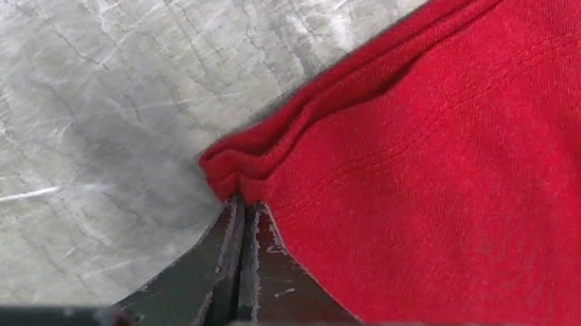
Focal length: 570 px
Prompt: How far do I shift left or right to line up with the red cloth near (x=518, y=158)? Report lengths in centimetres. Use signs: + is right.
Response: +8.3

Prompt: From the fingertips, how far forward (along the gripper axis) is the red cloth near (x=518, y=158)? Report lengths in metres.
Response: 0.029

